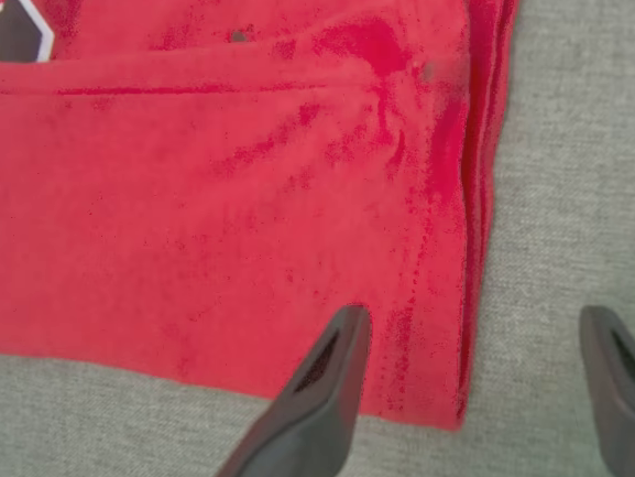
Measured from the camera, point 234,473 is 7 cm away.
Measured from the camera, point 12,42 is 21 cm away.
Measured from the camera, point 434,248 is 14 cm away.
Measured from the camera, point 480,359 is 13 cm away.
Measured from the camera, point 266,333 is 15 cm away.
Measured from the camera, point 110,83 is 19 cm away.
